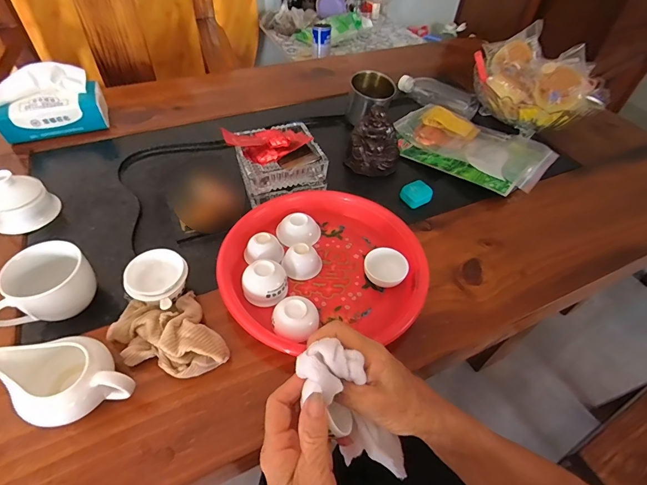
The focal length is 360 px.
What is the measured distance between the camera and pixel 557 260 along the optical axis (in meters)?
0.53

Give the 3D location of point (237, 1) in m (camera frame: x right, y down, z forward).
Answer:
(-0.340, -0.954, 1.432)

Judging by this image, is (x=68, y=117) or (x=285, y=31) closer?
(x=68, y=117)

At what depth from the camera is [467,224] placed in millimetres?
546

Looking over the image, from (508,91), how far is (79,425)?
0.77m

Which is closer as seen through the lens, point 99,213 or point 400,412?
point 400,412

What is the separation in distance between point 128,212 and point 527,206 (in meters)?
0.61

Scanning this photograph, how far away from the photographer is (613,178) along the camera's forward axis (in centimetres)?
69.7

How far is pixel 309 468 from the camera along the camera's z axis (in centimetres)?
25.0

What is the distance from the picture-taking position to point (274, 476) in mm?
255

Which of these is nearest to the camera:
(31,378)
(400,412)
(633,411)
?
(400,412)

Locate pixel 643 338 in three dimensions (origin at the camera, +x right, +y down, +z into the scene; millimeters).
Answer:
(1312, 396, 1480)

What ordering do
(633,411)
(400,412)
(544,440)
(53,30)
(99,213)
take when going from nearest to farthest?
(400,412), (99,213), (633,411), (544,440), (53,30)

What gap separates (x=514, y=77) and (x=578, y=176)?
218 millimetres

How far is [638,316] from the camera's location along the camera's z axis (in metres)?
1.46

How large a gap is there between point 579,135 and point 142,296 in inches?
33.02

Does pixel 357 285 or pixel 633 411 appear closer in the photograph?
pixel 357 285

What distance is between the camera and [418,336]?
42.2cm

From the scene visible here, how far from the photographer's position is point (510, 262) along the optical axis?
0.50m

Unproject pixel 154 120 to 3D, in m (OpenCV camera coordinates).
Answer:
(-0.327, -0.236, 0.698)

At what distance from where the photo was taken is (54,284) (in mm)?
387

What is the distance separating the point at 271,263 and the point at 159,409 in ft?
0.62

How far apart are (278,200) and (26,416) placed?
0.35 m
